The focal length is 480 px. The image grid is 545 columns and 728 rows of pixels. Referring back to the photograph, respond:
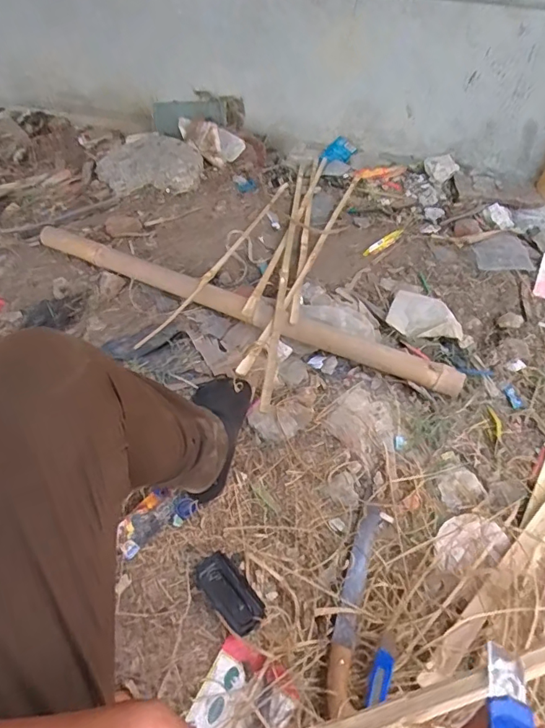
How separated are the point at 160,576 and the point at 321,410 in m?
0.381

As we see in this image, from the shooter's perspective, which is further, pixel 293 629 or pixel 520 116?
pixel 520 116

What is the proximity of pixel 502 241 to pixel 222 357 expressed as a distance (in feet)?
2.439

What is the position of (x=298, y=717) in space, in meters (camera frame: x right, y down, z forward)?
(0.032, 0.431, 0.615)

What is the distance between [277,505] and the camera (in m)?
0.783

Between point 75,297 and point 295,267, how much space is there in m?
0.478

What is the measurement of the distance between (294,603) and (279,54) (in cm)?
134.0

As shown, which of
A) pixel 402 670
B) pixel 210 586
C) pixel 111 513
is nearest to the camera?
pixel 111 513

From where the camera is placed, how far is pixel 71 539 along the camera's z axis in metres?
0.355

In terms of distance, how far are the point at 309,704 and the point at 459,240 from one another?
99.8 centimetres

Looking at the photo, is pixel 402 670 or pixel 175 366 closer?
pixel 402 670

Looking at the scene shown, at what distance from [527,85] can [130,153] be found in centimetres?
100.5

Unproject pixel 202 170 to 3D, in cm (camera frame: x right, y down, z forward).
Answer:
(-18.9, -52.0, 127.5)

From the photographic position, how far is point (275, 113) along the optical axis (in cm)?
136.9

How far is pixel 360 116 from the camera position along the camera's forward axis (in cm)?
131.5

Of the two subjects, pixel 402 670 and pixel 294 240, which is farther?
pixel 294 240

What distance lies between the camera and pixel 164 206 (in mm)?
1235

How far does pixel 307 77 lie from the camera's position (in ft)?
4.292

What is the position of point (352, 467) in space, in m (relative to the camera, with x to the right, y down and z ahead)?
(0.132, 0.170, 0.814)

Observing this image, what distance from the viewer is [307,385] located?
3.066 feet

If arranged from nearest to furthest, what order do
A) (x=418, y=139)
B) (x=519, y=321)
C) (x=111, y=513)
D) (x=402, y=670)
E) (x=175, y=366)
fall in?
(x=111, y=513), (x=402, y=670), (x=175, y=366), (x=519, y=321), (x=418, y=139)

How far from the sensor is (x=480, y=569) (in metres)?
0.704

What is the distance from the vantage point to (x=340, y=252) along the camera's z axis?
115.1cm
